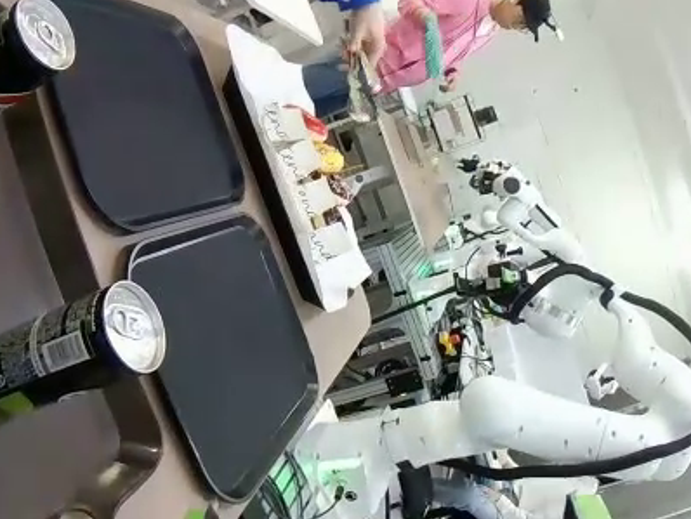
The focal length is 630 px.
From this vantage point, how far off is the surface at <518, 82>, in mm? 4583 millimetres
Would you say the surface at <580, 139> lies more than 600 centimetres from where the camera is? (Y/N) N
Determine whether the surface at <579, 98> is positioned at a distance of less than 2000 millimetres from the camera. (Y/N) N
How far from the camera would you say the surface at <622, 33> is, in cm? 426.6 centimetres
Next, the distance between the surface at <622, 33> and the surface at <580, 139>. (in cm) 90.3 centimetres
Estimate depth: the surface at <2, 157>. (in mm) 418 millimetres
